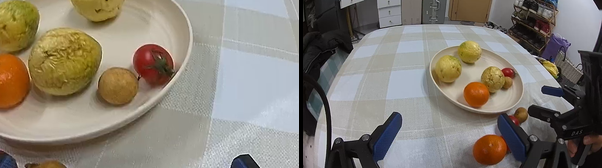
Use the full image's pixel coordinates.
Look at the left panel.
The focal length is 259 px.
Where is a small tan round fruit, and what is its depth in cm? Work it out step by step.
Location: (118, 86)
Opposite edges: (97, 86), (139, 86)
Apparent span = 139 − 97 = 42 px
Physical span ≈ 2.8 cm
Depth = focal length × physical span / apparent span = 259 × 2.8 / 42 = 17.3 cm
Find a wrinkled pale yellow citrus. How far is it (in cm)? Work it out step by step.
Location: (64, 61)
Opposite edges: (53, 96), (75, 29)
Apparent span = √((75 − 53)² + (96 − 29)²) = 71 px
Physical span ≈ 5.0 cm
Depth = focal length × physical span / apparent span = 259 × 5.0 / 71 = 18.2 cm
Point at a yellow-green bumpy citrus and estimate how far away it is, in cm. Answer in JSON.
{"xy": [13, 25], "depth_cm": 21.0}
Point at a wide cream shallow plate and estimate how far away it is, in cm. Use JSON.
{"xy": [167, 14], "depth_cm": 23.9}
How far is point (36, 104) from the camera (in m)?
0.20
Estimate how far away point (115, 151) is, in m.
0.17
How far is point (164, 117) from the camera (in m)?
0.18
